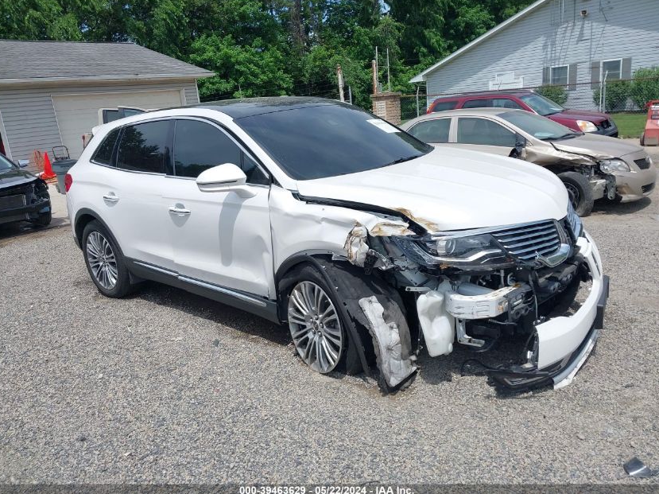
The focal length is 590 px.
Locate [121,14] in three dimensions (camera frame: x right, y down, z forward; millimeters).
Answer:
(-11217, -12501, 31639)

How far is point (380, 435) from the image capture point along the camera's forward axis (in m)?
3.25

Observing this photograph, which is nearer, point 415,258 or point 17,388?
point 415,258

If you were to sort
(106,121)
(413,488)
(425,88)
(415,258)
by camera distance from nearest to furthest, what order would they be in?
(413,488) < (415,258) < (106,121) < (425,88)

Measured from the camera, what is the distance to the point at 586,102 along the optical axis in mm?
25758

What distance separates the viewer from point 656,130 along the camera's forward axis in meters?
13.8

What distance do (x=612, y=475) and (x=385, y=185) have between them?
202 centimetres

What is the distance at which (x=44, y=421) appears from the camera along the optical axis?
12.3 ft

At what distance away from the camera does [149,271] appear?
5.24 meters

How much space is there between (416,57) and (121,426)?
121ft

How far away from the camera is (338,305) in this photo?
3.62 metres

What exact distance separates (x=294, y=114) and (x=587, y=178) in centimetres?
458

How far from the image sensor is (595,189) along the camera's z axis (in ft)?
24.8

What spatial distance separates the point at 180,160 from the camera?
15.8 ft

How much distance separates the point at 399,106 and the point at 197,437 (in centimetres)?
1694

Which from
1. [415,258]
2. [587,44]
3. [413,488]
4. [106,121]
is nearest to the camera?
[413,488]

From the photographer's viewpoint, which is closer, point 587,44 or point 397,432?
point 397,432

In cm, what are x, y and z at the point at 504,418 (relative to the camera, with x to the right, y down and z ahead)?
(98, 96, 329)

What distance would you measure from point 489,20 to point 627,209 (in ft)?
112

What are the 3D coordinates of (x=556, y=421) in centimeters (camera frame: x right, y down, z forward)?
(125, 95, 322)

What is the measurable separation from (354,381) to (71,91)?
59.7 feet

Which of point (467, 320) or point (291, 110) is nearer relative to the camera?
point (467, 320)

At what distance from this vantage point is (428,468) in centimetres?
294
